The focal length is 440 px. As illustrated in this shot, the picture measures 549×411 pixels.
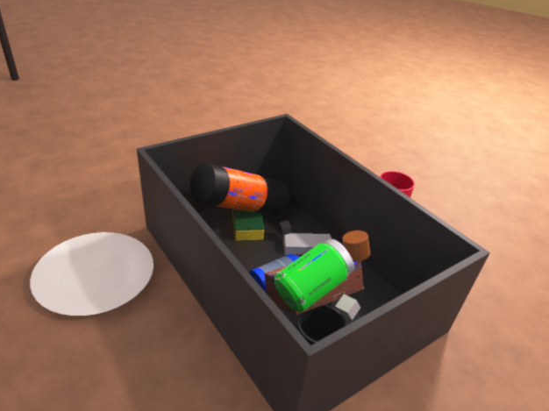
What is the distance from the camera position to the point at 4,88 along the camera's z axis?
1.634m

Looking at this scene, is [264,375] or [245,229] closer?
[264,375]

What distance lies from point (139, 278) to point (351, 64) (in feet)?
5.300

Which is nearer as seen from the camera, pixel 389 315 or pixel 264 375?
pixel 389 315

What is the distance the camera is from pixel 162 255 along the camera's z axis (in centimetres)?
100.8

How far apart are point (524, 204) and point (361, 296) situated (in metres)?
0.668

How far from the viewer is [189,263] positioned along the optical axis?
875mm

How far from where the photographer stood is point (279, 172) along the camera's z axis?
1.233m

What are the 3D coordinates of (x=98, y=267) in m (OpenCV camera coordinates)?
(-0.382, 0.135, 0.955)

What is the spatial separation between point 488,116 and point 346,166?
1.079m

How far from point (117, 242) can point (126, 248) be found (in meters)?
0.031

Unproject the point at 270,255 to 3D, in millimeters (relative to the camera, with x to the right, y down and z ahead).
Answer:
(-9, 117, 1033)

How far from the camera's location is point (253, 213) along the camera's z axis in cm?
109.4

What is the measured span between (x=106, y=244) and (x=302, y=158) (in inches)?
20.23

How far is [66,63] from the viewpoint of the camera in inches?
73.87

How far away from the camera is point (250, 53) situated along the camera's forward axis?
215.8cm

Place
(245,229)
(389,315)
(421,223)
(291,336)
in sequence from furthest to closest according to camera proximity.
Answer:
(245,229)
(421,223)
(389,315)
(291,336)

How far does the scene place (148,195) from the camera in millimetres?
979

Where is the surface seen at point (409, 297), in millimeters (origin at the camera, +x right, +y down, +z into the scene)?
(205, 139, 669)

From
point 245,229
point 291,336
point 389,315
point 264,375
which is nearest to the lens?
point 291,336

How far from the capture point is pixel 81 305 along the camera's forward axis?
86.2 centimetres

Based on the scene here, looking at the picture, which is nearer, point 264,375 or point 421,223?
point 264,375

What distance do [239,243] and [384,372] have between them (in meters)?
0.438
